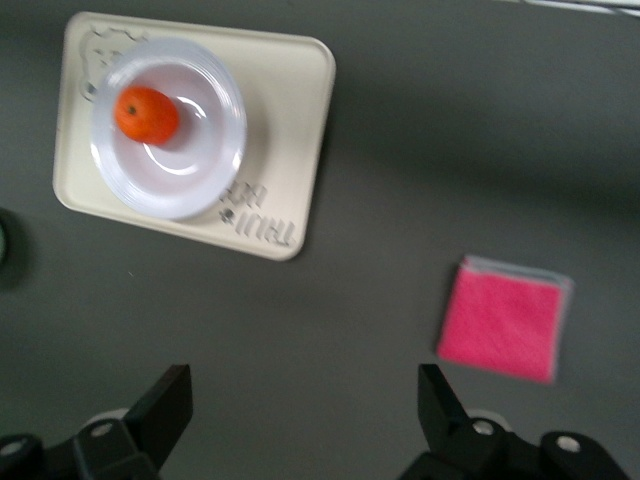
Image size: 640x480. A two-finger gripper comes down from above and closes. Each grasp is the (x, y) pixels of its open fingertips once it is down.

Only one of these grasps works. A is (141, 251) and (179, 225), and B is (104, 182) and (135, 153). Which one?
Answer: B

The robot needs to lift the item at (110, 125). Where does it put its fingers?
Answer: [[202, 110], [246, 62]]

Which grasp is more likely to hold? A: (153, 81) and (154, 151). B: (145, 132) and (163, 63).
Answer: A

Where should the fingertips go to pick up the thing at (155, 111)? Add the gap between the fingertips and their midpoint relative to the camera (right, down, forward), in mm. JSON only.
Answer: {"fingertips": [[141, 150], [158, 82]], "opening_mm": 87, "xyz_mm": [-219, -158, 486]}

